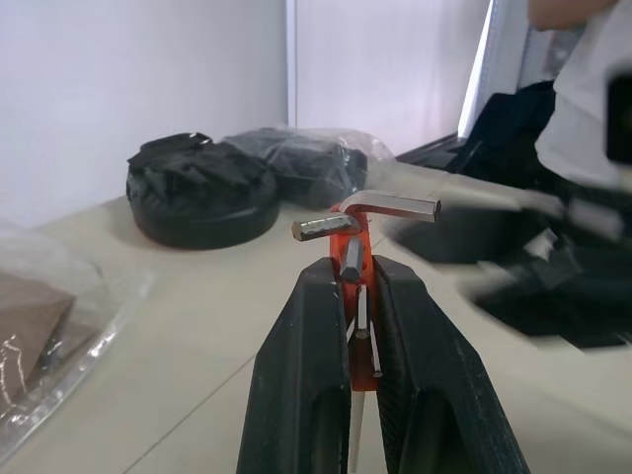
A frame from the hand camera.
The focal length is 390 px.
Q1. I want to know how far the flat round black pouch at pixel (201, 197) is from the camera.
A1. Around 0.488 metres.

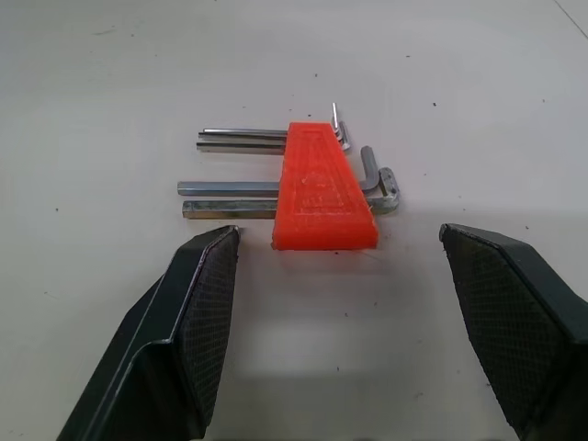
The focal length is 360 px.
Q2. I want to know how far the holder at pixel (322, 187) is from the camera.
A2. Around 0.100 metres.

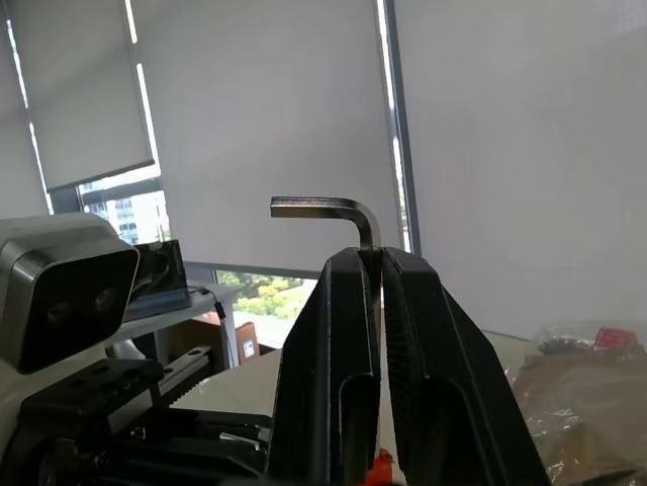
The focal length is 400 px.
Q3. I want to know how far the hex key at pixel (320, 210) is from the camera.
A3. Around 0.105 metres.

